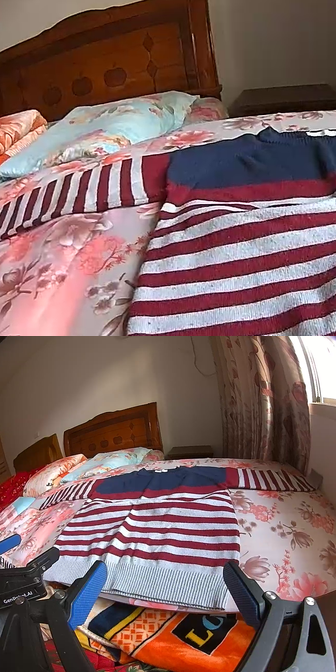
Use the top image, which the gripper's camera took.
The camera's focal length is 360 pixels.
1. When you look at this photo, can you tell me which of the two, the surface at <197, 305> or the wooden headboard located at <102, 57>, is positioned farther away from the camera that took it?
The wooden headboard located at <102, 57>, by depth.
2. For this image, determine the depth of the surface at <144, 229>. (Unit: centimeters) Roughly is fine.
Estimated at 38 cm.
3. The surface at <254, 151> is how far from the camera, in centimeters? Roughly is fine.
Roughly 49 cm.
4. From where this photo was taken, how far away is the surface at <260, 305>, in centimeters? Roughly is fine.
Depth: 23 cm.
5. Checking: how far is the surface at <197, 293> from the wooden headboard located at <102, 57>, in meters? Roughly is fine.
I get 1.86 m.
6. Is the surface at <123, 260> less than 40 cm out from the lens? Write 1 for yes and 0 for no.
1
